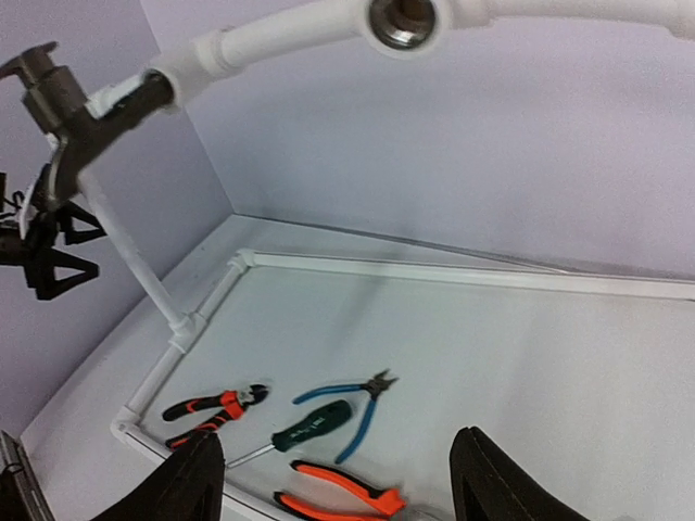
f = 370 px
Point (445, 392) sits 402 mm from the camera.
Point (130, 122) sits 172 mm from the camera.
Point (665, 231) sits 368 mm from the camera.
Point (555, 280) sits 461 mm from the camera.
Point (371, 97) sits 492 mm from the camera.
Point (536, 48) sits 327 mm from the camera.
